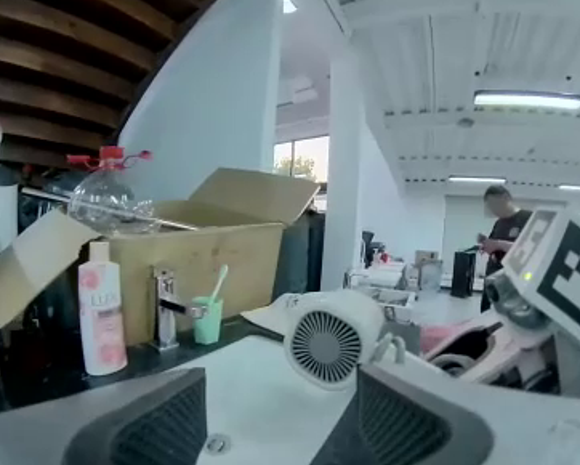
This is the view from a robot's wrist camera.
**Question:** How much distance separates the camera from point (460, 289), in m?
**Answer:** Point (460, 289) sits about 4.435 m away.

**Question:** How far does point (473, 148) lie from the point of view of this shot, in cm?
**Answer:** I'd estimate 342.7 cm.

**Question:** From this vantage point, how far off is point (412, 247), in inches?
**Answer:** About 198.1 in.

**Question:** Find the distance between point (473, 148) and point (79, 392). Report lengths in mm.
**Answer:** Roughly 4919 mm in a straight line.

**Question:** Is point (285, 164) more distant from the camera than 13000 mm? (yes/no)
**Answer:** no

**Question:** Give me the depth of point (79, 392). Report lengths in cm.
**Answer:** 23.1 cm.

